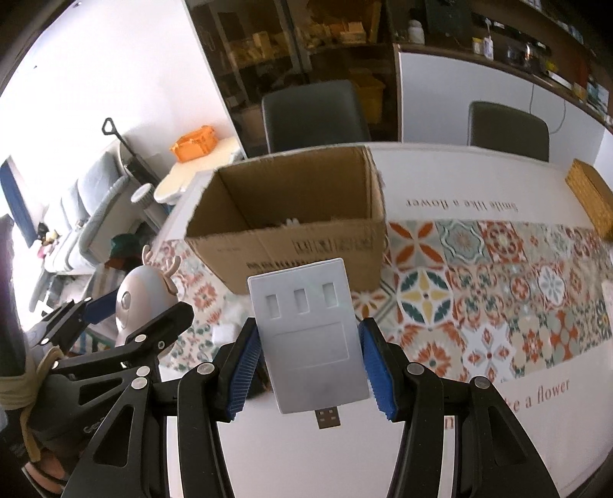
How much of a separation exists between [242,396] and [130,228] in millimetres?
2194

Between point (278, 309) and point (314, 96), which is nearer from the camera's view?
point (278, 309)

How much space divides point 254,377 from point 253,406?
48mm

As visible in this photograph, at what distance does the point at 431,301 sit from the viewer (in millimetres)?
307

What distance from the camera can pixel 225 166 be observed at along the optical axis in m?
0.326

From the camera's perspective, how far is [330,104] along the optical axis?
0.741m

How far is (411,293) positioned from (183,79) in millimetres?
1743

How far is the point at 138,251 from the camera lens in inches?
20.57

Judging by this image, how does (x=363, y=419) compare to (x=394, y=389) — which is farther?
(x=363, y=419)

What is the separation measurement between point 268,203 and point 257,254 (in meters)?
0.155

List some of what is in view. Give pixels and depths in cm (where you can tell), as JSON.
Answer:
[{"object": "woven box", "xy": [591, 199]}, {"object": "patterned tile runner", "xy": [498, 276], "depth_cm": 29.7}, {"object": "lamp", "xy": [134, 302], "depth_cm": 12.4}]

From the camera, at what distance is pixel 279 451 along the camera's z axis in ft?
0.763

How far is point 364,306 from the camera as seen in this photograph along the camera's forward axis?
0.326 metres

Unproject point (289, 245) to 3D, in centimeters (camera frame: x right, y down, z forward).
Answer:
(-2.1, -1.9, 24.8)

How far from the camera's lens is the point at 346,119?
2.531 ft

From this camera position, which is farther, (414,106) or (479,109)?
(414,106)

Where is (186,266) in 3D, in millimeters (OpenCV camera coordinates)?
(-257, 5, 445)

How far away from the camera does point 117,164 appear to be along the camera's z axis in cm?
138.9
